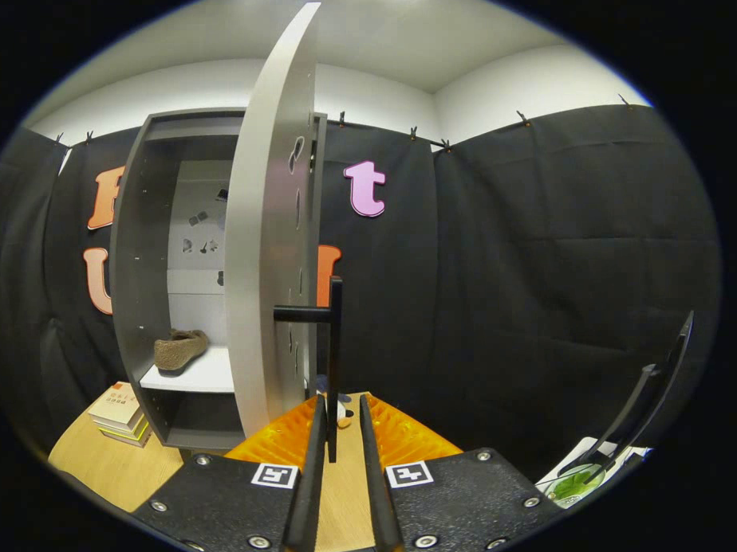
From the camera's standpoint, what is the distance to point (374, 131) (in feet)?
3.211

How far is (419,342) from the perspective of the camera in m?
1.057

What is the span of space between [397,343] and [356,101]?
136.7 centimetres

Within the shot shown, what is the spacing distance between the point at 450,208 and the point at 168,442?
1.312 metres

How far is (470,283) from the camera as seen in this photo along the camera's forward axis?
3.306 feet

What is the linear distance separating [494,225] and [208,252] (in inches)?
38.69

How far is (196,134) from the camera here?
0.329m

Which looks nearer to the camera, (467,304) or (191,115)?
(191,115)

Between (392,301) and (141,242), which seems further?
(392,301)

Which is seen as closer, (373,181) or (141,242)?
(141,242)

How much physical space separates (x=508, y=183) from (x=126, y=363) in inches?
49.60

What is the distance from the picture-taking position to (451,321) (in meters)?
1.056

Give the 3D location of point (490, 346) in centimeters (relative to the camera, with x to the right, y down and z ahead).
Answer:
(47.4, 29.8, 89.4)

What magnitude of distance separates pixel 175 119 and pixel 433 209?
999 mm

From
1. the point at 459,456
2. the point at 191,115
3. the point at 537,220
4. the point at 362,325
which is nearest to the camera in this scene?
the point at 459,456

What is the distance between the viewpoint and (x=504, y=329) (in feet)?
2.799

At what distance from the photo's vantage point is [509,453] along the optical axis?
0.671m

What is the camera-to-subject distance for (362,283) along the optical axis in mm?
972

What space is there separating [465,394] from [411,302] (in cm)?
51.7

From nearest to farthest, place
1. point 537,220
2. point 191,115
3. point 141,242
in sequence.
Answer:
point 191,115 < point 141,242 < point 537,220

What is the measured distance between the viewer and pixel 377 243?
991 millimetres

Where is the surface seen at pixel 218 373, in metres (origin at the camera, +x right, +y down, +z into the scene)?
(-0.297, 0.224, 0.425)

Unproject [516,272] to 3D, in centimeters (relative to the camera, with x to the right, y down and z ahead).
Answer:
(53.2, -2.0, 83.1)
